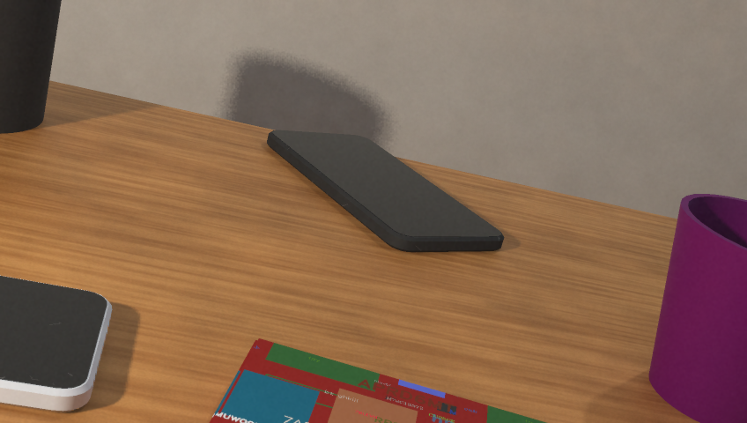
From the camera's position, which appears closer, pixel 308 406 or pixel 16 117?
pixel 308 406

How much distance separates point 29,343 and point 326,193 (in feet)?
0.807

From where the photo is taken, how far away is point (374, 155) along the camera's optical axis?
0.622m

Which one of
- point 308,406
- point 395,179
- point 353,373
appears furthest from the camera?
point 395,179

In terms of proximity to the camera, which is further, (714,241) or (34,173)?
(34,173)

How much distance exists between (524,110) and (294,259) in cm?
53.5

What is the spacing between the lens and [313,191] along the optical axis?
562mm

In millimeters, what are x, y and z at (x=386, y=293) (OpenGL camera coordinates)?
(6, -36, -463)

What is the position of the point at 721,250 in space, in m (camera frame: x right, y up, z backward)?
(0.130, -0.015, -0.397)

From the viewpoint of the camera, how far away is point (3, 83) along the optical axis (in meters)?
0.515

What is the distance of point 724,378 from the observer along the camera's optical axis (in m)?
0.410

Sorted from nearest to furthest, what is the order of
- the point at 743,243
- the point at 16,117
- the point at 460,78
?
the point at 743,243
the point at 16,117
the point at 460,78

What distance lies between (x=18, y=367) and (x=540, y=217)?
1.191ft

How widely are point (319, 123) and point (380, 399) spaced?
2.065ft

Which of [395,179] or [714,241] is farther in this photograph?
[395,179]

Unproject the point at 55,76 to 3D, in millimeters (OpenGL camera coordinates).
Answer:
(-276, 118, -924)

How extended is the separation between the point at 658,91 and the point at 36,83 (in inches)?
24.12

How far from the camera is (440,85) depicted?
0.952m

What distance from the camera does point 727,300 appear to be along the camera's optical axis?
15.75 inches

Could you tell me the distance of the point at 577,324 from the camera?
48.4cm

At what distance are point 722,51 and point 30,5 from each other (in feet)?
2.163

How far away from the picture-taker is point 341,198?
549mm

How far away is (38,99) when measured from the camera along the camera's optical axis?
0.540 metres
